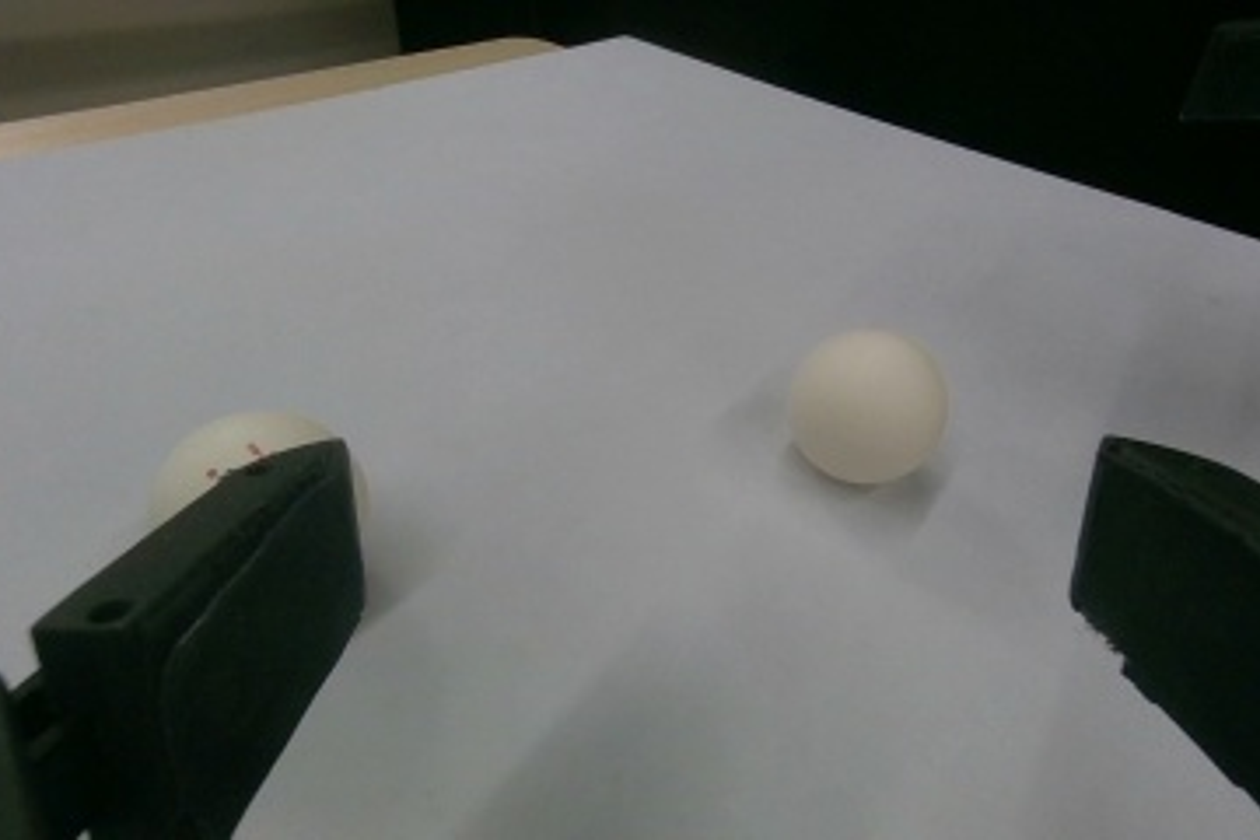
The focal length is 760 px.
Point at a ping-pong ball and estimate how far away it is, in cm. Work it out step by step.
Pixel: (866, 411)
Edges: (789, 406), (946, 406)
Size in pixels = 946 - 789 = 157 px
True size ≈ 3.8 cm
Distance = focal length · true size / size in pixels = 760 · 3.8 / 157 = 18.4 cm
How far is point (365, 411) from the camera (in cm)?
20.8
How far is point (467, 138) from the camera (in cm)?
35.9
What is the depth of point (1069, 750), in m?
0.15
